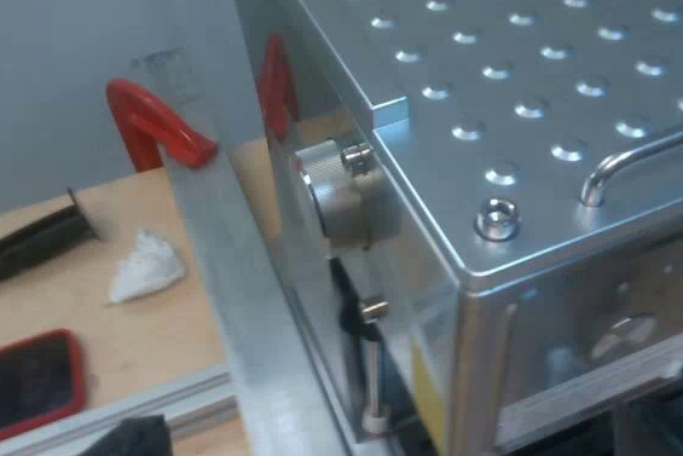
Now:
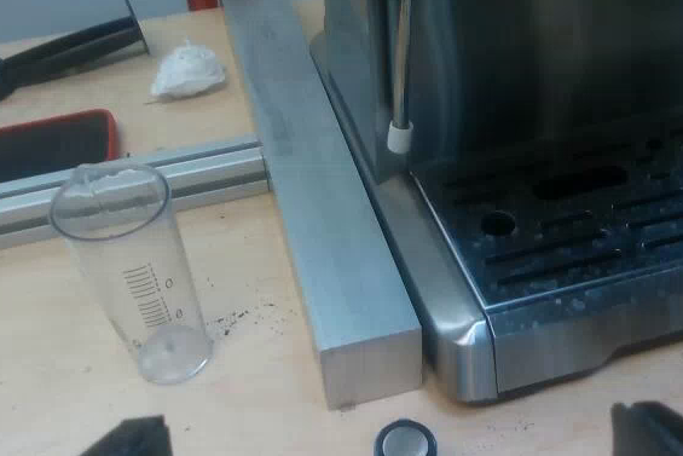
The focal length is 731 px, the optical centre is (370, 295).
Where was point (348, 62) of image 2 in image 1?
[314, 313]
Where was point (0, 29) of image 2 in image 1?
out of view
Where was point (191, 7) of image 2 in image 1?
[137, 168]
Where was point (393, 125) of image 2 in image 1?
[368, 412]
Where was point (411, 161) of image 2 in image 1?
[391, 425]
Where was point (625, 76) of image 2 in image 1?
hidden
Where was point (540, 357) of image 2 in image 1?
out of view
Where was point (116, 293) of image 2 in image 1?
out of view
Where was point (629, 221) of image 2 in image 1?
out of view
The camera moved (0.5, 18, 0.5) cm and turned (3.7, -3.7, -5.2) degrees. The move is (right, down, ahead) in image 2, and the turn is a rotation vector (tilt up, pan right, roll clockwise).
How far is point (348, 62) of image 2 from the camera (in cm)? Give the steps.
In image 1: (314, 313)
Lens distortion: small
With the camera's turn undone = (314, 313) rotated by (-3.7, 3.7, 5.2) degrees = (358, 357)
Shift in y = 357 - 62 = 295 px
Pixels from centre = 357 - 295 = 62 px
Depth = (focal length * move down - pixels from centre * move ahead) / shift = (731 * 18 - 62 * 0.5) / 295 = (13158 - 31) / 295 = 13127 / 295 = 44.5 cm
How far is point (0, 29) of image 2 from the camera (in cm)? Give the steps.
In image 1: out of view, so can't triangulate
Depth ≈ 69.9 cm
